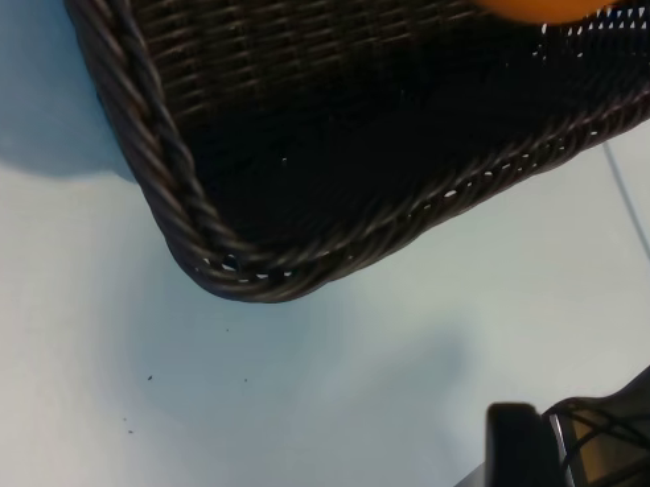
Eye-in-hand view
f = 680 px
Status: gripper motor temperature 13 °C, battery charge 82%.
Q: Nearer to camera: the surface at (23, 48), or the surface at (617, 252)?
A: the surface at (23, 48)
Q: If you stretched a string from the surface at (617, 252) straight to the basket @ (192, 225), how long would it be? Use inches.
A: 13.3 inches
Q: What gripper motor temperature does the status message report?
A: 13 °C
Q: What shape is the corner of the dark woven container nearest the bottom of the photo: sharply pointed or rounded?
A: Rounded
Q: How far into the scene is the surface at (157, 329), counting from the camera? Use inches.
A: 10.6 inches
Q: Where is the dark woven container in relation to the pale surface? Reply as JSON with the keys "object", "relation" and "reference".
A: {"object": "dark woven container", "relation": "on", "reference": "pale surface"}
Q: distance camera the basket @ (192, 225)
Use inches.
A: 7.5 inches
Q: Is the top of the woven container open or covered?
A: The top of the woven container is open.
